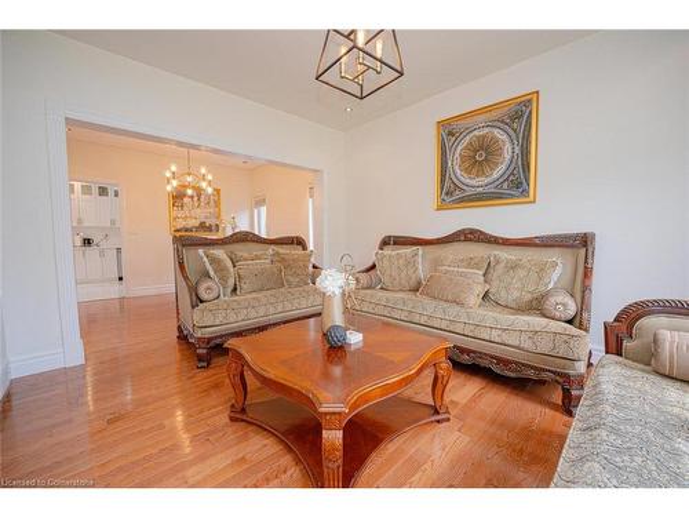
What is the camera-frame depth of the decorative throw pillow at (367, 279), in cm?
315.7
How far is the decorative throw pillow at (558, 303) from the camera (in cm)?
194.7
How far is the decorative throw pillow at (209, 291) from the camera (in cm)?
250.8
